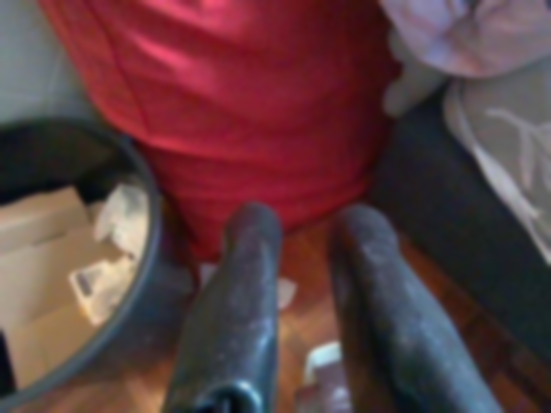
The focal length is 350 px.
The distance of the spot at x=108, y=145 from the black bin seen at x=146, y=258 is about 17 cm.
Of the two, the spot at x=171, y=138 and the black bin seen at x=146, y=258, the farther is the spot at x=171, y=138.
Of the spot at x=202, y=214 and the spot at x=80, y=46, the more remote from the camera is the spot at x=202, y=214.
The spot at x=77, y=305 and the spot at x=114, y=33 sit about 35 cm from each other.
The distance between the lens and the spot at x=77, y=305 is 45 cm.
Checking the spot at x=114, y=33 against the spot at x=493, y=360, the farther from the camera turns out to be the spot at x=493, y=360.
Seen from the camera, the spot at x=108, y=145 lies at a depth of 39 cm.
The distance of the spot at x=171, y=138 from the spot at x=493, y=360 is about 55 cm.
